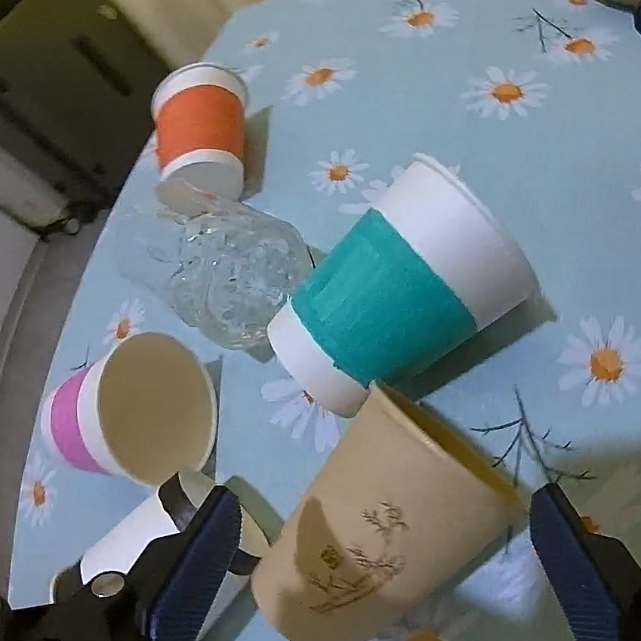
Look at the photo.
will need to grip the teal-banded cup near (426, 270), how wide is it 2.3 in.
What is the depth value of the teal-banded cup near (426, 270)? 6.0 in.
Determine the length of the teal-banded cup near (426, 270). 3.6 in.
